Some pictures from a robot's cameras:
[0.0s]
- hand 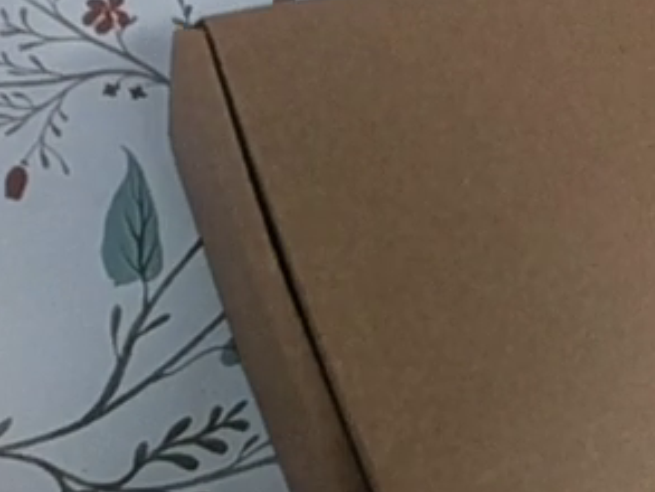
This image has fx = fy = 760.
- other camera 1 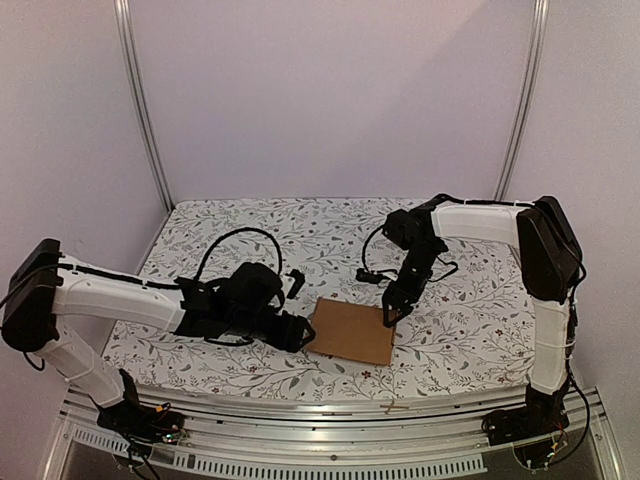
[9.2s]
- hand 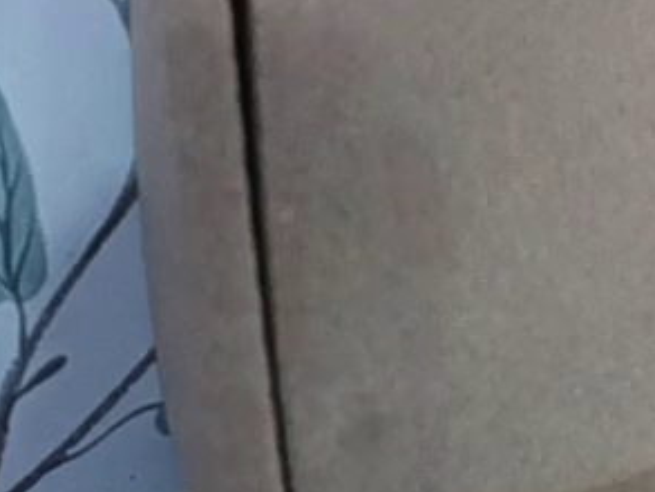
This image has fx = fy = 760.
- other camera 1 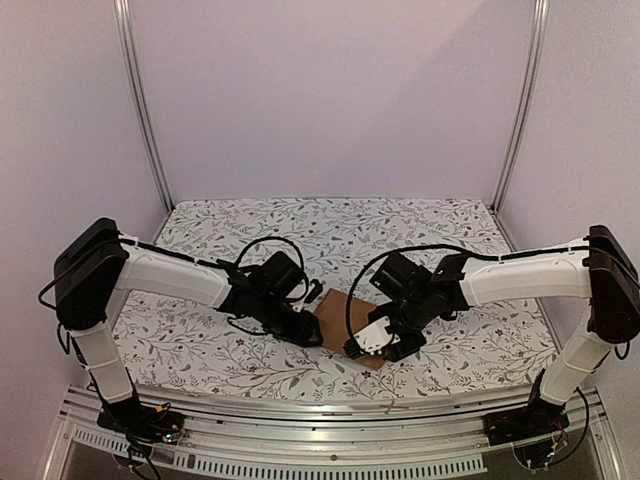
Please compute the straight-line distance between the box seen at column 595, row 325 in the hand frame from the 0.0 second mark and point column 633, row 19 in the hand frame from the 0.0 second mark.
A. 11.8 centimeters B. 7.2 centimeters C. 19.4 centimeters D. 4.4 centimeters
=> B
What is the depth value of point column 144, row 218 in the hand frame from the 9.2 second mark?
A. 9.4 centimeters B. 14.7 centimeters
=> A
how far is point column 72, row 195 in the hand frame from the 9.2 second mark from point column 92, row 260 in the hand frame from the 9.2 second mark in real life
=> 0.9 centimeters
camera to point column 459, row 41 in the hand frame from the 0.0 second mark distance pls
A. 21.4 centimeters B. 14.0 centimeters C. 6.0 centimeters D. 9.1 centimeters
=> B
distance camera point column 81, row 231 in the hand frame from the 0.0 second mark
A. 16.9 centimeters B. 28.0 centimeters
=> A
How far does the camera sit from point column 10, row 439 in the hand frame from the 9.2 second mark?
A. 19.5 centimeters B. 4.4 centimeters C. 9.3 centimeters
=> C
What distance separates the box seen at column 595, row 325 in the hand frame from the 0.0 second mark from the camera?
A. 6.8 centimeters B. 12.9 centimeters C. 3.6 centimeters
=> B
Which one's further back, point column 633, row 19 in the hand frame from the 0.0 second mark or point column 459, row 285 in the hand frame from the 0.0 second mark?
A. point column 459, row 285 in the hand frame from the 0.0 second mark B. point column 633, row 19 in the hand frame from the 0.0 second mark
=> B
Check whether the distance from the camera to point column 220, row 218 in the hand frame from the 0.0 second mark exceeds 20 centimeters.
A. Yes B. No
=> B
